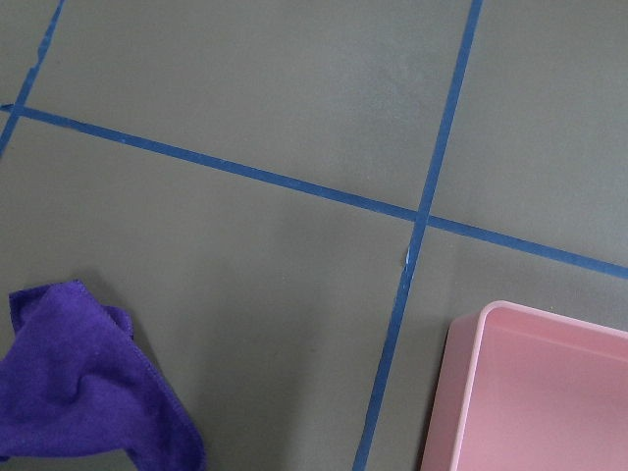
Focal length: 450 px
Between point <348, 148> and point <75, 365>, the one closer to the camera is point <75, 365>.
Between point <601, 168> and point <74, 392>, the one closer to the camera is point <74, 392>.
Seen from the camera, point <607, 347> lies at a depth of 36.3cm.
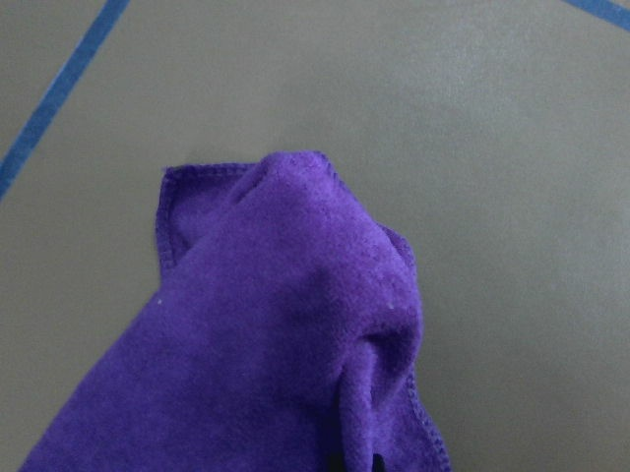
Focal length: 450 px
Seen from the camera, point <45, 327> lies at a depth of 19.2cm.
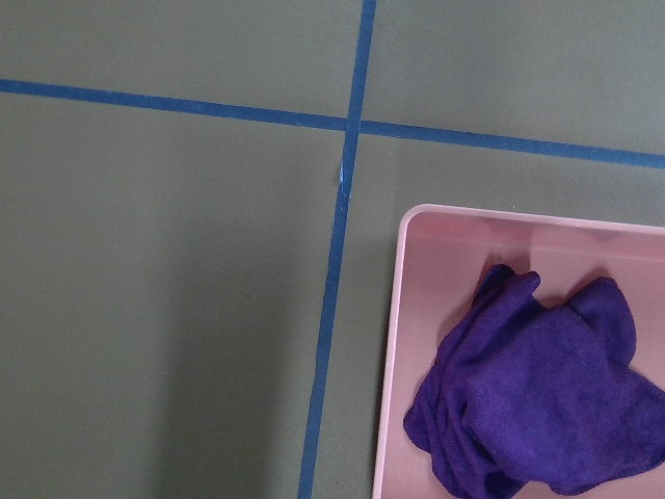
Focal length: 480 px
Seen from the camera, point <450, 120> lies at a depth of 36.3cm.
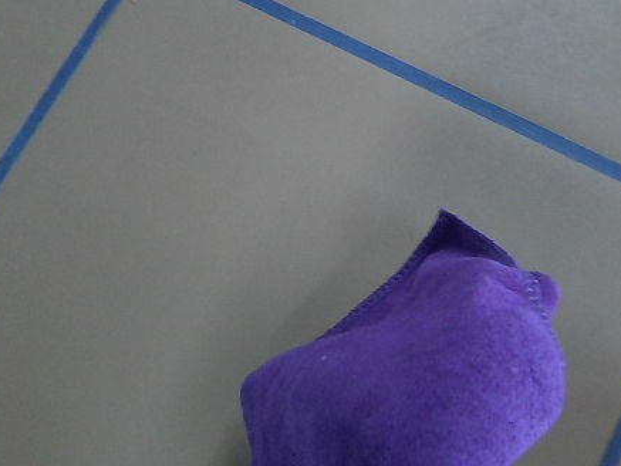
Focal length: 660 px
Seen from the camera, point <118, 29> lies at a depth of 43.1cm.
